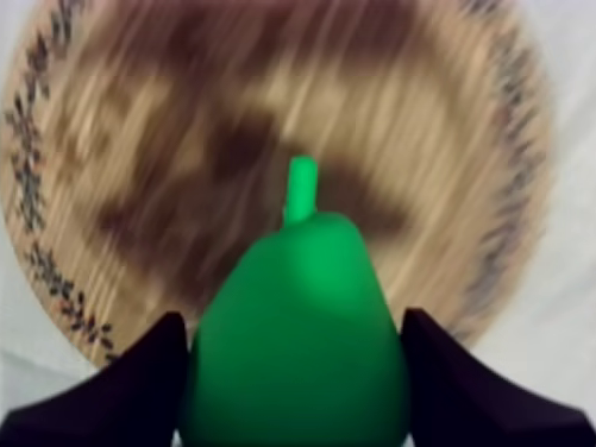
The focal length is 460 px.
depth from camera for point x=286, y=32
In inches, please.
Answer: About 8.4 in.
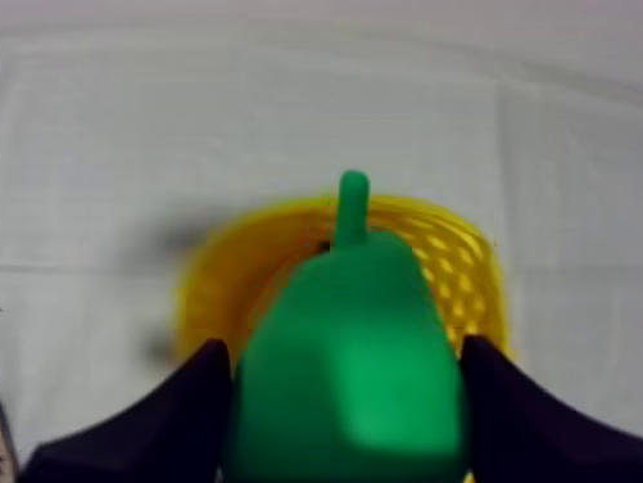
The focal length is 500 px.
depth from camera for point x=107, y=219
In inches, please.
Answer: About 13.5 in.
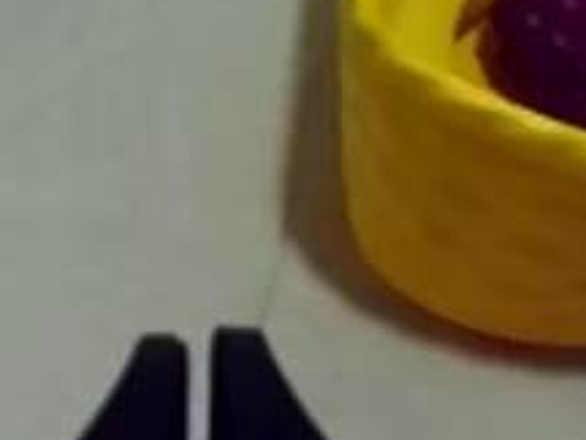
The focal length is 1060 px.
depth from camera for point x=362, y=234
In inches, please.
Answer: About 13.5 in.
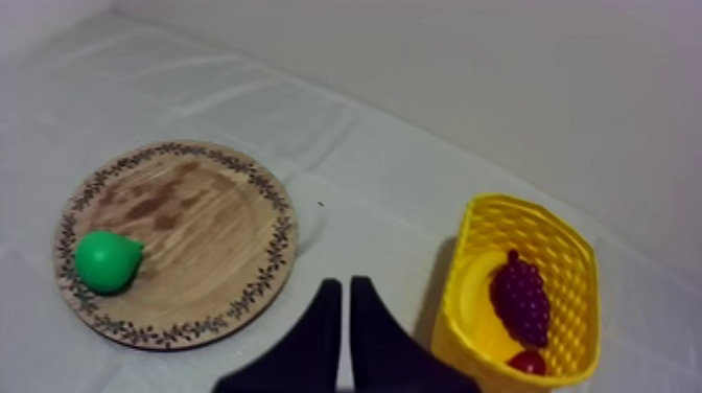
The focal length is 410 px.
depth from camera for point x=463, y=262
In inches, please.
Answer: About 18.8 in.
